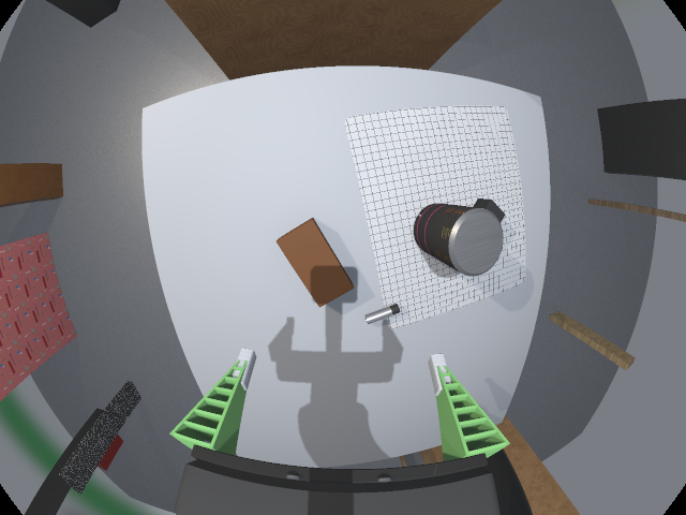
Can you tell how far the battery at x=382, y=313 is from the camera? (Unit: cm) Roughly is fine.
36 cm
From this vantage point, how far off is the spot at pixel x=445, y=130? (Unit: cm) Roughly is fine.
31 cm
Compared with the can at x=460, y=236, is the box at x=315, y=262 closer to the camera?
no
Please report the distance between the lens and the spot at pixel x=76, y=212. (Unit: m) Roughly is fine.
1.02 m
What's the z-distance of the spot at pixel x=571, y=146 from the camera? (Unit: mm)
1239 mm
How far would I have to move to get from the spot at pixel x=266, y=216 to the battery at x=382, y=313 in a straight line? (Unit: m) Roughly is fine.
0.21 m
